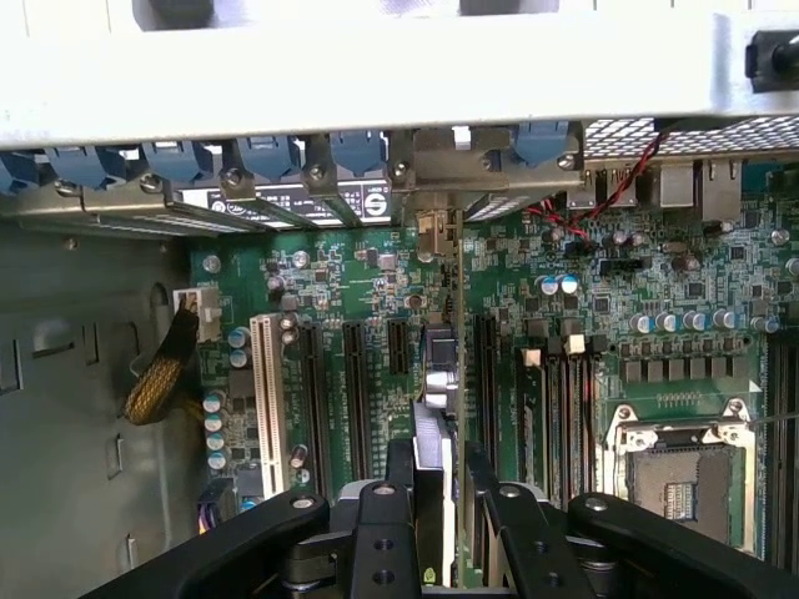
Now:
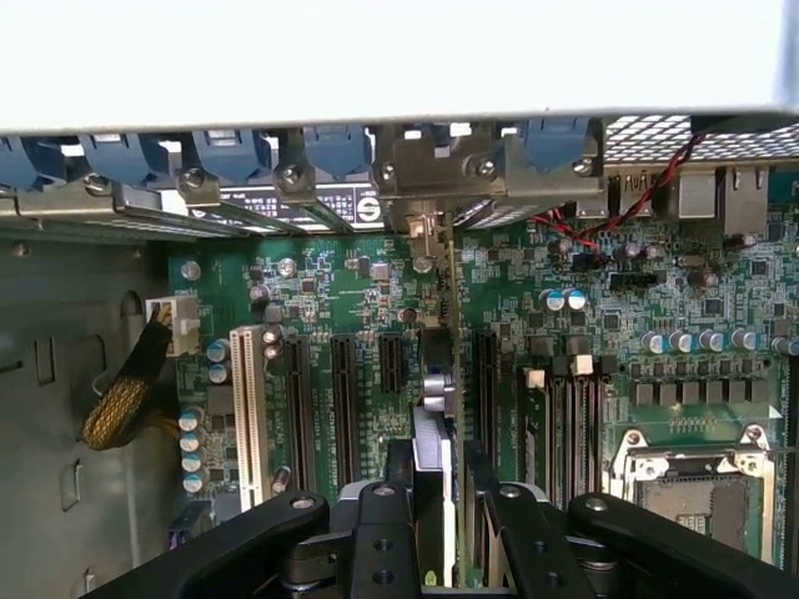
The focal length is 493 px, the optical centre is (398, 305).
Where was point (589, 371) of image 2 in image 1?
[582, 350]
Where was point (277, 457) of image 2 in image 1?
[294, 436]
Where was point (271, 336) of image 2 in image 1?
[288, 323]
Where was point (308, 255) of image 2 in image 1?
[321, 247]
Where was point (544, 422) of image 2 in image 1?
[541, 398]
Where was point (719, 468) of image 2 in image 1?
[704, 439]
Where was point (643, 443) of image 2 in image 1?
[633, 417]
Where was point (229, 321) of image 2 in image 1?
[247, 310]
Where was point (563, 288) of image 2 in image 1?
[556, 274]
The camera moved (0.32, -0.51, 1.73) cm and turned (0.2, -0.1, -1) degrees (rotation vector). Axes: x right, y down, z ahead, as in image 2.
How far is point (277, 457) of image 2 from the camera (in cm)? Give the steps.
Match in image 1: (294, 436)
Lens distortion: small
Corrected for the turn = (294, 436) rotated by (-0.2, 0.1, 1) degrees = (293, 436)
Parallax in y = 436 - 457 = -21 px
Pixels from centre = 436 - 305 = 131 px
Depth = (focal length * move down - pixels from centre * move ahead) / parallax = (493 * (-0.51) - 131 * 1.73) / (-21) = (-251.43 - 226.63) / (-21) = -478.06 / (-21) = 22.8 cm
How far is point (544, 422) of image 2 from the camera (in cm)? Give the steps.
Match in image 1: (541, 398)
Lens distortion: small
Corrected for the turn = (541, 398) rotated by (-0.2, 0.1, 1) degrees = (540, 402)
Parallax in y = 402 - 422 = -20 px
Pixels from centre = 402 - 305 = 97 px
Depth = (focal length * move down - pixels from centre * move ahead) / parallax = (493 * (-0.51) - 97 * 1.73) / (-20) = (-251.43 - 167.81) / (-20) = -419.24 / (-20) = 21.0 cm
